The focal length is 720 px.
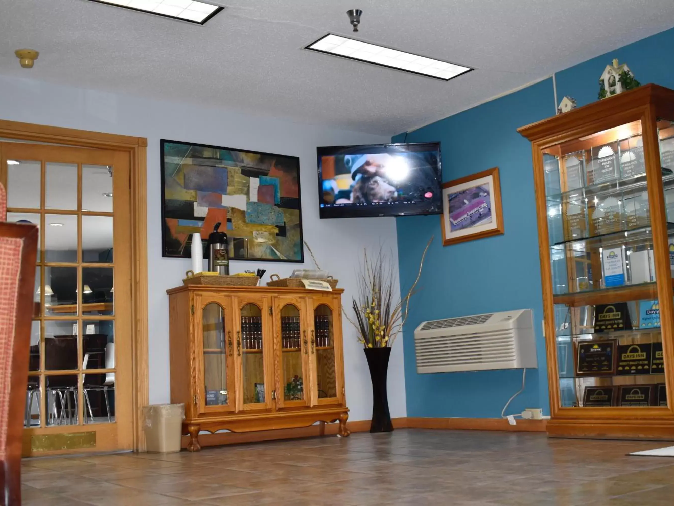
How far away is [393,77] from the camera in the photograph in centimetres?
512

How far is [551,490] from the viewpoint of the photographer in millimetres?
2440

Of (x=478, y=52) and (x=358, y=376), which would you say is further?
(x=358, y=376)

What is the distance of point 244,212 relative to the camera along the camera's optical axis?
5590 millimetres

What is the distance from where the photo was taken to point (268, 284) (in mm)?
5415

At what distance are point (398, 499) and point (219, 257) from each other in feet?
10.0

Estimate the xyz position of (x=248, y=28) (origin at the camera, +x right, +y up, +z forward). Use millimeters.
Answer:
(-517, 1315, 4223)

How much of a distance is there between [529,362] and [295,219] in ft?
7.07

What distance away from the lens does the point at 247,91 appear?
207 inches

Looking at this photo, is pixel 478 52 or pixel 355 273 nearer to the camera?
pixel 478 52

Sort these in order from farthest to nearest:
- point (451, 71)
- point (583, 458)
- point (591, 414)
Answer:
point (451, 71), point (591, 414), point (583, 458)

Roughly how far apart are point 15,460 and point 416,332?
4.27 meters

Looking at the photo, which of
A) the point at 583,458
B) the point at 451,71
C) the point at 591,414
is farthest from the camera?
the point at 451,71

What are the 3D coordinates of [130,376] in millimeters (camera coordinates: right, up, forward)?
(-1421, -847, 4964)

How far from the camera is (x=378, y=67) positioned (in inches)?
194

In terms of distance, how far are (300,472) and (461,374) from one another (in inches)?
102

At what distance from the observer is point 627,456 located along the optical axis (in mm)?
3261

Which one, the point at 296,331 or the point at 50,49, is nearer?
the point at 50,49

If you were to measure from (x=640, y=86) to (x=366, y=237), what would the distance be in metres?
2.73

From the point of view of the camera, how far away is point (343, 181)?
5.84m

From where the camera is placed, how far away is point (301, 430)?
18.1ft

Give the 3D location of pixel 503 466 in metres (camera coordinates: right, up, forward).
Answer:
(0.73, -0.94, 3.15)

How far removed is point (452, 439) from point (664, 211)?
75.9 inches
